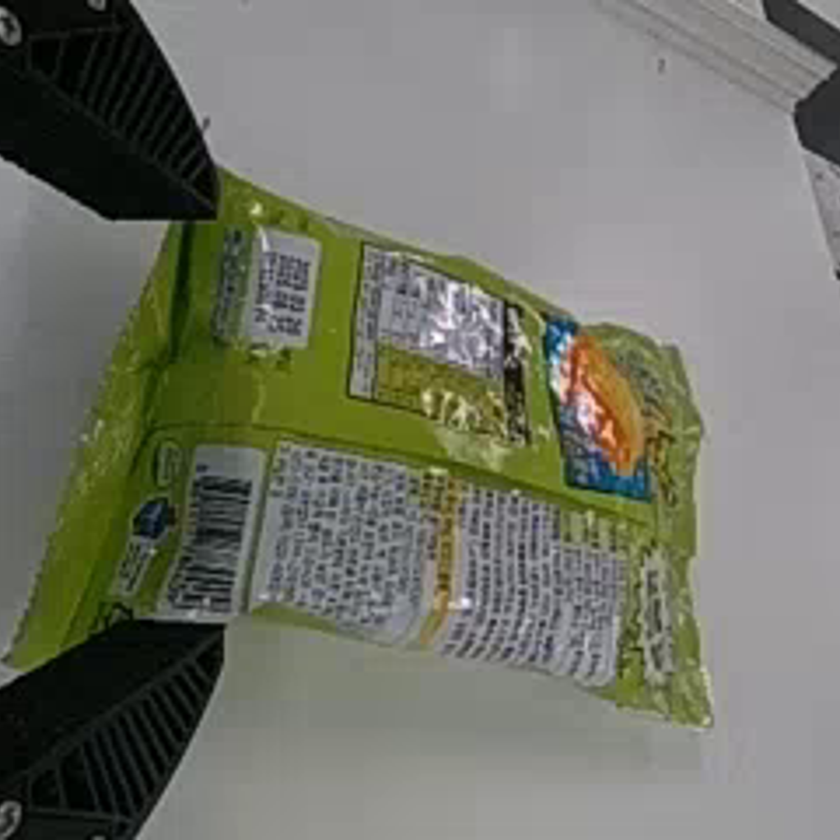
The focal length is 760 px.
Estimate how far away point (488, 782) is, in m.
0.26
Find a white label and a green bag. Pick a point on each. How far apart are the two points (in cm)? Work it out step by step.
White label: at (197, 600), depth ≈ 19.5 cm
Green bag: at (383, 467), depth ≈ 22.5 cm
Difference in the image plane ≈ 5.4 cm
Depth difference = 22.5 − 19.5 = 3.0 cm
Total distance = √(difference in the image plane² + depth difference²) = √(5.4² + 3.0²) = 6.2 cm
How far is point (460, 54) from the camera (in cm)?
41.4
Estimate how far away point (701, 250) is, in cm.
45.8
